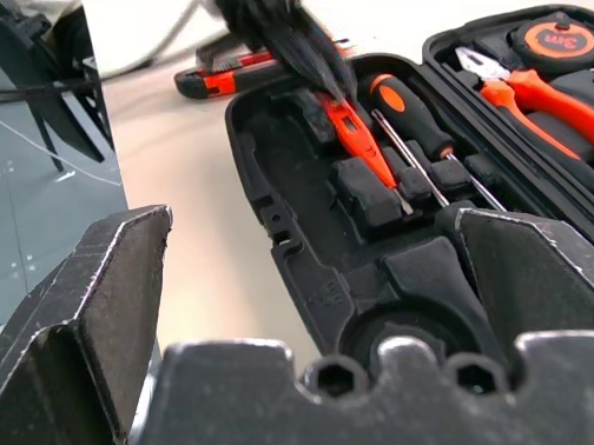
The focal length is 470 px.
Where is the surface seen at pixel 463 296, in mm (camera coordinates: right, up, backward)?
(73, -32, -208)

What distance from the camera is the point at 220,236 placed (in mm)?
275

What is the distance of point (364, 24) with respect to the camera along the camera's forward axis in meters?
0.424

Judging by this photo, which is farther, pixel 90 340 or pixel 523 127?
pixel 523 127

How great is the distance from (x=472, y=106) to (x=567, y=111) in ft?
0.178

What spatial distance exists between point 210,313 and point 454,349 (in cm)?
11.9

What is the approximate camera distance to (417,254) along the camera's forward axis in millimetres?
225

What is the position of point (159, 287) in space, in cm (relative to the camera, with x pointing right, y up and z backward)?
(-2.8, -1.3, -9.4)

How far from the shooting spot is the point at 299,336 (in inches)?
9.04

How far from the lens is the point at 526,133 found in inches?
10.48

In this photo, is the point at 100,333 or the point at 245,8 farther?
the point at 245,8

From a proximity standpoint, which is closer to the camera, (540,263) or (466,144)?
(540,263)

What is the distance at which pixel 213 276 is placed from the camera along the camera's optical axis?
10.16 inches

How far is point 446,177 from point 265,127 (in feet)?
0.421

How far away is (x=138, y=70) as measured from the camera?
1.350 feet

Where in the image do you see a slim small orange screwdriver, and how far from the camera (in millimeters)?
[351, 135], 287 millimeters

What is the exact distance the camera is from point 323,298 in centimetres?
21.5

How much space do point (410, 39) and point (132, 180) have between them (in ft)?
0.852
